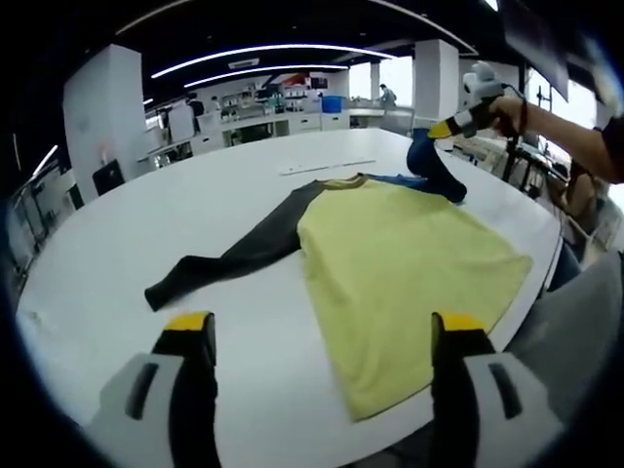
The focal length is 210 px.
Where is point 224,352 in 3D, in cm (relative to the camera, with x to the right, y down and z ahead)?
(-10.0, 12.8, 16.7)

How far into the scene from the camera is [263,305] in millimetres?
219

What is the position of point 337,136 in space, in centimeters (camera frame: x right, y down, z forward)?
(8.5, -46.7, 96.2)

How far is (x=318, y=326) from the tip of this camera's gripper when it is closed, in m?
0.089

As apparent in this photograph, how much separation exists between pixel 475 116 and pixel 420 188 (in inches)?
8.59

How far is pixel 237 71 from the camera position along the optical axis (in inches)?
179.24

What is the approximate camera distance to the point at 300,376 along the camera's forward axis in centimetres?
15.2

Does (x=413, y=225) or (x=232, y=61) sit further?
(x=232, y=61)

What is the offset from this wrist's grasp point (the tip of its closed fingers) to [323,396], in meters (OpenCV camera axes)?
(0.004, 0.097, 0.011)

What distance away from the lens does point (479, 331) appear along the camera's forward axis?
67 mm

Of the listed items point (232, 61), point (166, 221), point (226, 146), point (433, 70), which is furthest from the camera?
point (232, 61)

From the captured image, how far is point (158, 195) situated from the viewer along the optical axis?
1.714 ft

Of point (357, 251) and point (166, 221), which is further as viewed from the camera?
point (166, 221)

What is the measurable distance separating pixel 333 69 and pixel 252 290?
733.0 cm

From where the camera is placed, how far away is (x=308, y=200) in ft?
1.326

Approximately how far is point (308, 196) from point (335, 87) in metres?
6.935

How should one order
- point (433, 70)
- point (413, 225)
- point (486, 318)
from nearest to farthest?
1. point (486, 318)
2. point (413, 225)
3. point (433, 70)

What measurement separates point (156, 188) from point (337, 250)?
0.733m

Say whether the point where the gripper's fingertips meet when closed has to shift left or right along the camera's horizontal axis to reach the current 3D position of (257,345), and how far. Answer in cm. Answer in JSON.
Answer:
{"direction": "left", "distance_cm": 6.2}

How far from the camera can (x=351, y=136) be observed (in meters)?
0.967

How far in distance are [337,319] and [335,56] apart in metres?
7.259

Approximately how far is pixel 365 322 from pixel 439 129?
338 mm

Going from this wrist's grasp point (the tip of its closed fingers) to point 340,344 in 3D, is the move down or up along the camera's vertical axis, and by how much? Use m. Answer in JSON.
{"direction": "down", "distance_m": 0.063}

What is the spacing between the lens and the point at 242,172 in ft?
1.948

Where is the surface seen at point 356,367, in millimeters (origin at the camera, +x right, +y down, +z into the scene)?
(32, 127, 156)

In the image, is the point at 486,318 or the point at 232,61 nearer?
the point at 486,318

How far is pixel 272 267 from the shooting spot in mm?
268
